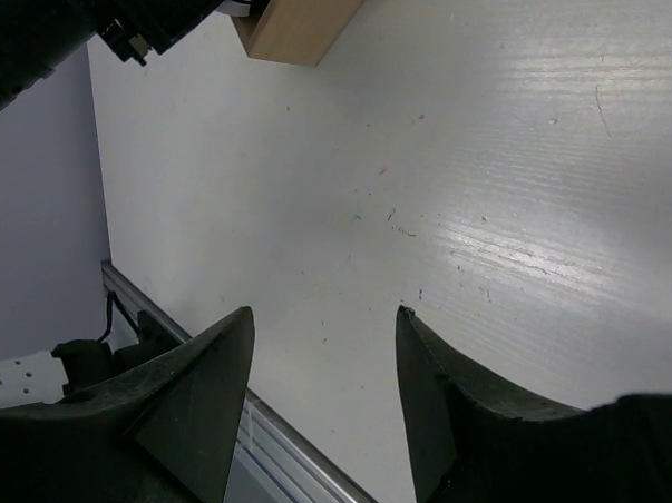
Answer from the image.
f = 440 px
remaining stroke from fingertips to the partitioned wooden box near (x=293, y=31): 19cm
the partitioned wooden box near (x=293, y=31) left/right of gripper: Left
